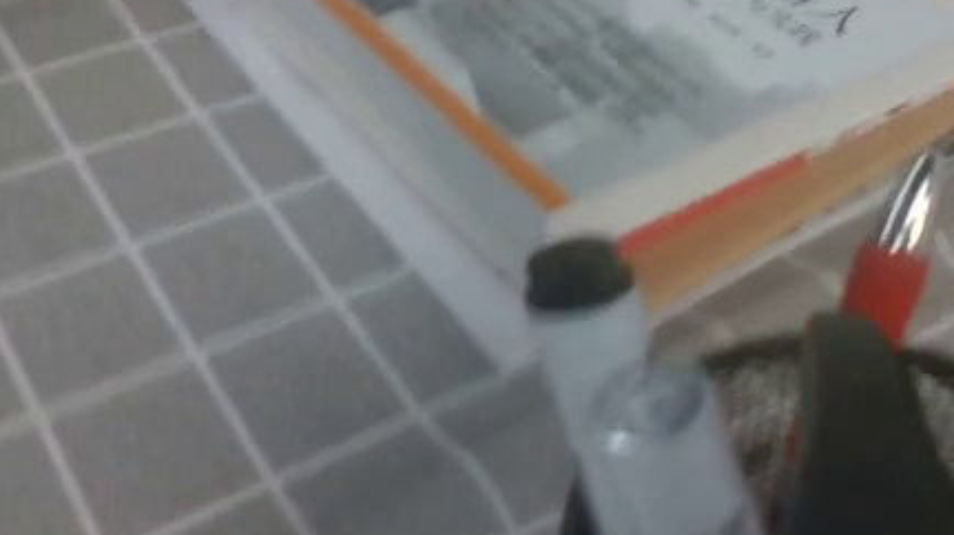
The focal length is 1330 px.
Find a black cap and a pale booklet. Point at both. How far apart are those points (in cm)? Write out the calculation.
Black cap: pixel (572, 275), depth ≈ 18.1 cm
Pale booklet: pixel (592, 23), depth ≈ 39.9 cm
Gap in the image plane ≈ 5.7 cm
Depth gap = 39.9 - 18.1 = 21.8 cm
Straight-line distance = √(gap in the image plane² + depth gap²) = √(5.7² + 21.8²) = 22.5 cm
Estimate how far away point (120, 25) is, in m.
0.47
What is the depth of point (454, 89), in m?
0.37
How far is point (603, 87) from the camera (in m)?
0.37
